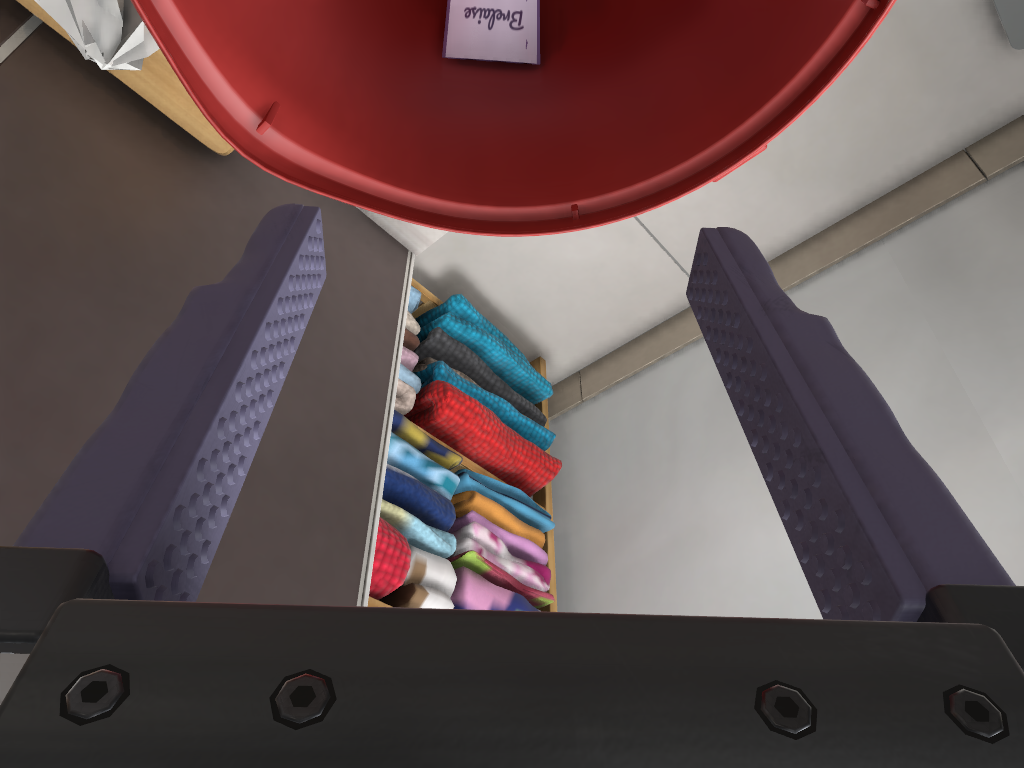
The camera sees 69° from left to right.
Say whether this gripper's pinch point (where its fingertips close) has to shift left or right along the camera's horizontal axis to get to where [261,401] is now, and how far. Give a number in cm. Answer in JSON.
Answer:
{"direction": "left", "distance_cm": 3.9}

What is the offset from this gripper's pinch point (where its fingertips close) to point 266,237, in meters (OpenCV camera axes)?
(-0.046, 0.001, -0.022)

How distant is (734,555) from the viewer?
1.136 m

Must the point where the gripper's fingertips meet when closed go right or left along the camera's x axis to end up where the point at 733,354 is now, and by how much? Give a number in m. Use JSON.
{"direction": "right", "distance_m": 0.041}

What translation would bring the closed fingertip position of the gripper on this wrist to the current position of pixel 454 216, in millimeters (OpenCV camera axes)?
(-25, -46, 171)

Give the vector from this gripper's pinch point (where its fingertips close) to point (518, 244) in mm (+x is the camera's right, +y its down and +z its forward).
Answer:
(12, -225, 1201)

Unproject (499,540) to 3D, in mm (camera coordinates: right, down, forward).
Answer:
(-19, 240, 1153)

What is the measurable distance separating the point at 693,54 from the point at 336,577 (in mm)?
336

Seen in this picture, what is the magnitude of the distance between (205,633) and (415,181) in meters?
0.297

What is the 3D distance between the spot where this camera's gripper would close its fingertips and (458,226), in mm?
175

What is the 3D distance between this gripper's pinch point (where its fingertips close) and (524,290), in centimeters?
129.0

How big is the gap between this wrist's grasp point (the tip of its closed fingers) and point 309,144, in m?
0.188

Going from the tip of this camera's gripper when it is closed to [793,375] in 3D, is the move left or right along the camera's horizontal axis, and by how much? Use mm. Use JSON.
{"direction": "right", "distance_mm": 44}

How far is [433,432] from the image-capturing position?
1.191 meters

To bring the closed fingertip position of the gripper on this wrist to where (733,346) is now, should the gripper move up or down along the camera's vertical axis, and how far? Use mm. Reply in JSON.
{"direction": "down", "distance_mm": 22}

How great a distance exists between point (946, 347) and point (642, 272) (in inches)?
20.89

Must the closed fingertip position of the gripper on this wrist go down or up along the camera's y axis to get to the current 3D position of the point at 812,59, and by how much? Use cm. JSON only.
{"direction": "up", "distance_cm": 9.5}

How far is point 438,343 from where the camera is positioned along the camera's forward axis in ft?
4.232

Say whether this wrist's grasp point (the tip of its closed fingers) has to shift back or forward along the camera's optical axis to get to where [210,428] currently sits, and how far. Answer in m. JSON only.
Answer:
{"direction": "back", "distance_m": 0.068}

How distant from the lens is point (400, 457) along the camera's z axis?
1060 millimetres
